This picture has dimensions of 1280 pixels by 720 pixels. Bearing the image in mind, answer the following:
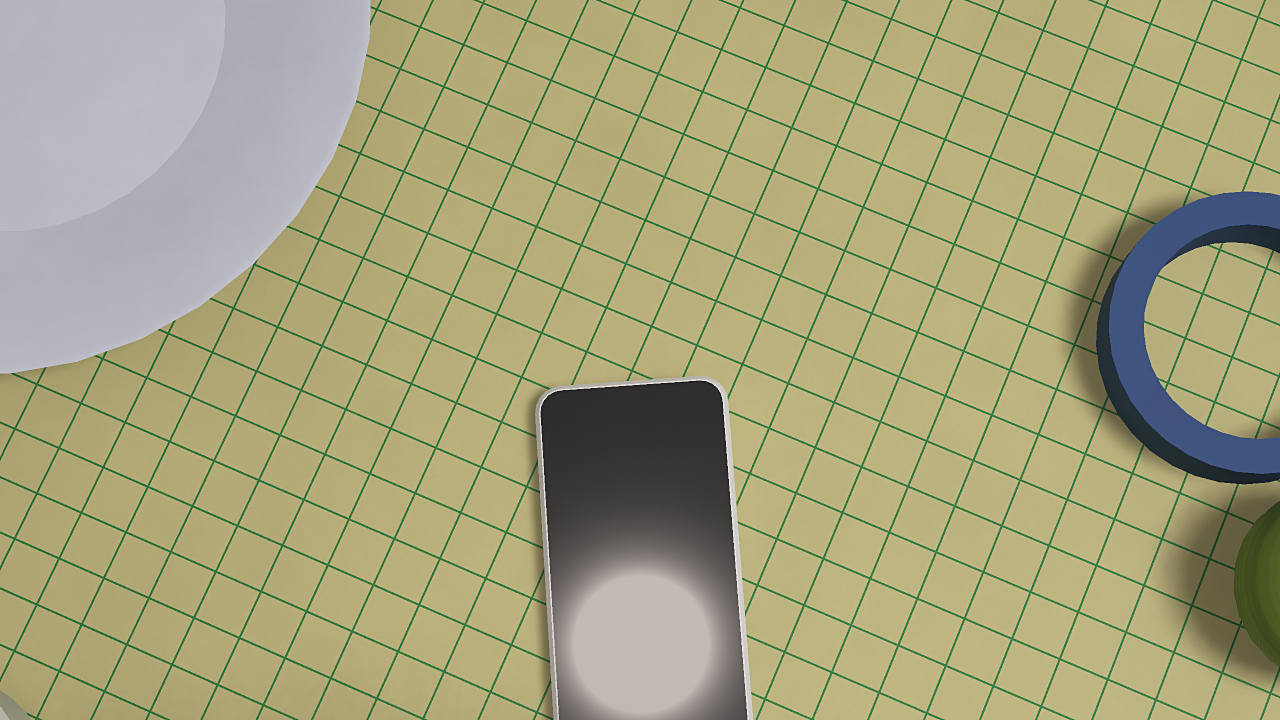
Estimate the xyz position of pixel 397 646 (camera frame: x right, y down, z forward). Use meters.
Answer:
(-0.085, 0.100, 0.764)

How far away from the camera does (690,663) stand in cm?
75.2

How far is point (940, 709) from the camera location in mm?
756

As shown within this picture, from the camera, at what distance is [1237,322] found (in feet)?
2.565

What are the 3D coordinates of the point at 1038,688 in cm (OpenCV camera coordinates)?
(13.8, 11.4, 75.7)

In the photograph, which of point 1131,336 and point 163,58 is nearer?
point 1131,336

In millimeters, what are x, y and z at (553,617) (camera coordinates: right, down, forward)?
(-30, 89, 757)

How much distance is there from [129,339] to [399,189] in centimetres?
11.1

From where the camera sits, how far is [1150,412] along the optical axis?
29.58 inches

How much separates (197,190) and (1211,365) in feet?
1.210

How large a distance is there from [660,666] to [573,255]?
152 millimetres

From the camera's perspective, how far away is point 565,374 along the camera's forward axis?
783 mm

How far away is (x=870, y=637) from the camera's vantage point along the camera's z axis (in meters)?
0.761

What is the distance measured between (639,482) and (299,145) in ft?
0.562

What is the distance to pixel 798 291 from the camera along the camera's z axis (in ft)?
2.583

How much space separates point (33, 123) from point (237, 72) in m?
0.077

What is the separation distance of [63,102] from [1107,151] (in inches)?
15.05

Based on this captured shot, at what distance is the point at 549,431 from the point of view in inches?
30.32

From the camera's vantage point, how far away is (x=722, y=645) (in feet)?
2.472
